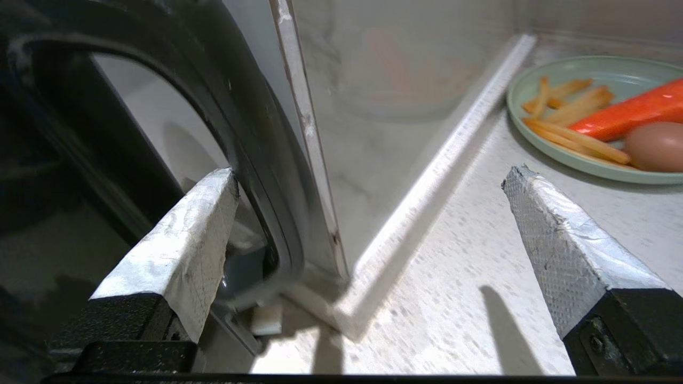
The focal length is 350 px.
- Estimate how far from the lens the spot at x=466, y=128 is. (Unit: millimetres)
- Approximately 307 millimetres.
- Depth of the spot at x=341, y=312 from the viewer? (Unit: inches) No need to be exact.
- Close to 8 inches.
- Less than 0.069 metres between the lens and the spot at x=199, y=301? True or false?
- false
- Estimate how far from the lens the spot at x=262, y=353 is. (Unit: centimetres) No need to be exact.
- It's roughly 23 centimetres from the lens.
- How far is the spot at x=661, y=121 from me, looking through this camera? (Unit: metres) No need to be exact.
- Close to 0.30 metres.
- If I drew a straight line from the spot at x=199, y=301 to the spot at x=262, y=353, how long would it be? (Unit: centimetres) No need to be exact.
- About 16 centimetres, straight-line.
